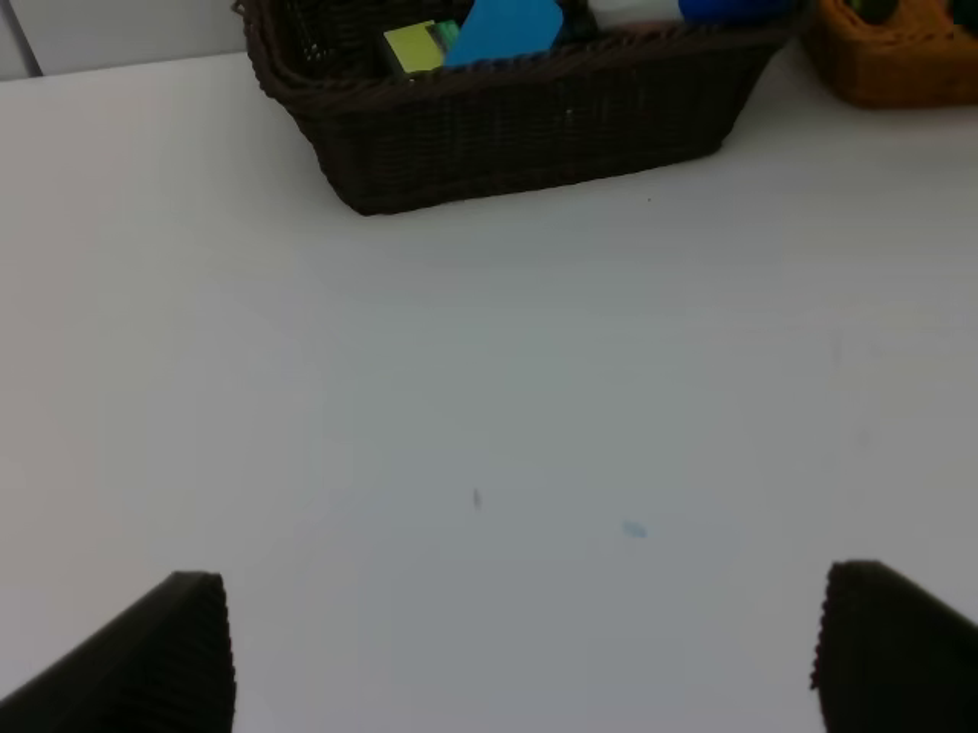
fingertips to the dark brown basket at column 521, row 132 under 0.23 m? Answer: nope
